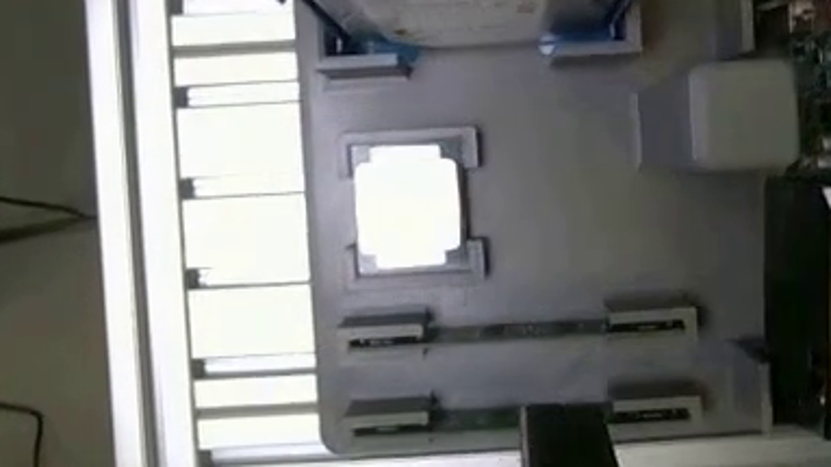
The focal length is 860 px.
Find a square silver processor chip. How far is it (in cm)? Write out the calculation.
Position in the image: (408, 207)
Edges: (404, 147), (411, 268)
Span in the image = sqrt((411 - 404)^2 + (268 - 147)^2) = 121 px
Actual span ≈ 5.0 cm
Distance = focal length * actual span / span in the image = 860 * 5.0 / 121 = 35.5 cm
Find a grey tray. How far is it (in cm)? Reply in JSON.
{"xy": [543, 229], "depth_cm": 36.4}
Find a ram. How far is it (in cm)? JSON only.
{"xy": [519, 329], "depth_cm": 36.2}
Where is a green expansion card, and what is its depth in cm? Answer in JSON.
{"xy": [821, 87], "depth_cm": 30.5}
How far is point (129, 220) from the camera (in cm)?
37.3
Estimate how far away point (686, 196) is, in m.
0.363
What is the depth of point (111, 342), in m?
0.373
